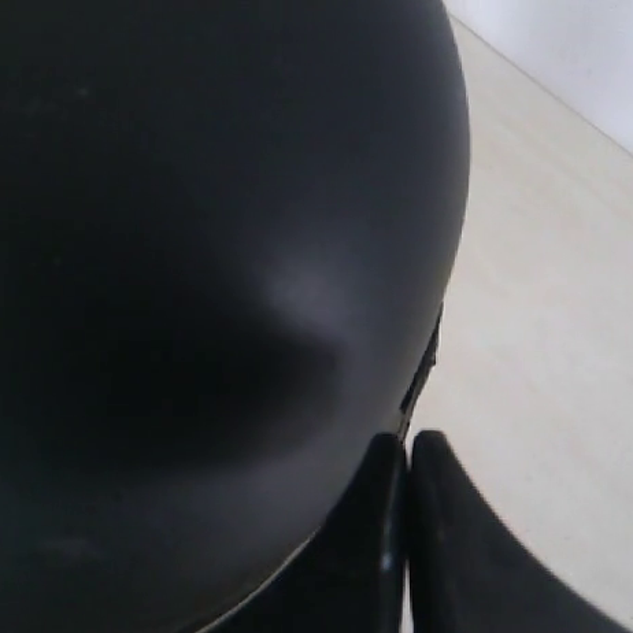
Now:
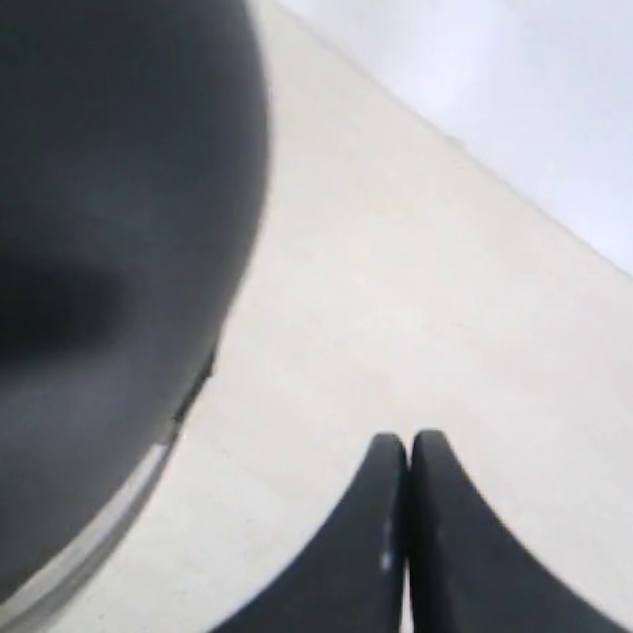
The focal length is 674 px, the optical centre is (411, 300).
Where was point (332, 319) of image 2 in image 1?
[538, 359]
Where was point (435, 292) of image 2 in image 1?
out of view
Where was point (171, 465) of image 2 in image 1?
hidden
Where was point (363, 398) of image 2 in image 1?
[564, 448]
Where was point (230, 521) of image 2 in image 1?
hidden
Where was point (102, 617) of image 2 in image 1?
hidden
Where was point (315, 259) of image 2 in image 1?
[527, 294]
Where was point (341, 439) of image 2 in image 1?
[537, 488]
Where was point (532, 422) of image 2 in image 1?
out of view
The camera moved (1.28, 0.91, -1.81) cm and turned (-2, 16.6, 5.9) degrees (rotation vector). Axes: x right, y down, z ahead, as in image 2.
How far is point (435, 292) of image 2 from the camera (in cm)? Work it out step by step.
Same point in image 1: out of view, so can't triangulate
Depth ≈ 59.1 cm
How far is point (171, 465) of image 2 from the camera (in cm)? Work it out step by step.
Same point in image 1: hidden, so can't triangulate
Depth ≈ 46.9 cm
